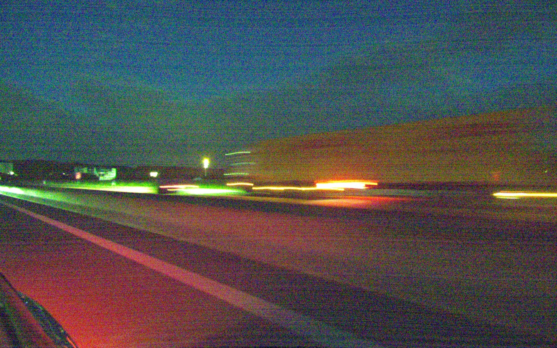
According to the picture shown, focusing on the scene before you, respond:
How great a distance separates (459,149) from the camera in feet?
42.0

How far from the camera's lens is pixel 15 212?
1310 centimetres

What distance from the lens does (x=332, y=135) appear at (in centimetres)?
1710

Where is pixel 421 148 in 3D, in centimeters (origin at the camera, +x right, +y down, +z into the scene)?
(706, -113, 1383)

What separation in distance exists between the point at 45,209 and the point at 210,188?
991cm

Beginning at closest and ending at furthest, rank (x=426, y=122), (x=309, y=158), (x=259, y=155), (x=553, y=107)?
1. (x=553, y=107)
2. (x=426, y=122)
3. (x=309, y=158)
4. (x=259, y=155)

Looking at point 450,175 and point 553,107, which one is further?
point 450,175

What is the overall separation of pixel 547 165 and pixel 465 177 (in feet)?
8.72

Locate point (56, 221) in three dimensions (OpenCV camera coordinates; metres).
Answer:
(-7.43, 1.62, 9.90)

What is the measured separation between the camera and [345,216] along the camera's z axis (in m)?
6.33

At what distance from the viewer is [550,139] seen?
35.7 ft

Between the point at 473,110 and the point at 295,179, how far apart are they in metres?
10.1

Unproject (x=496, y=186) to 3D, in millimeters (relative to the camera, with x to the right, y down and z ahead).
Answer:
(9468, 558, 12308)

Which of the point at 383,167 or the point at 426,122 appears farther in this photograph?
the point at 383,167

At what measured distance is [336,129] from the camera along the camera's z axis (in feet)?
56.2

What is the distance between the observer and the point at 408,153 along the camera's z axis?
14224mm

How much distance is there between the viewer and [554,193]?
11848 mm

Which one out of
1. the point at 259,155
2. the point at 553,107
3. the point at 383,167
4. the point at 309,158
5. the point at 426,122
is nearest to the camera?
the point at 553,107

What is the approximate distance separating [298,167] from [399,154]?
610cm

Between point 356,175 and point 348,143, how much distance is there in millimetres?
1833

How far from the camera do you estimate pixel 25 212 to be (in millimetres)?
12733

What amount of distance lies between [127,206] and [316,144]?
38.4 ft
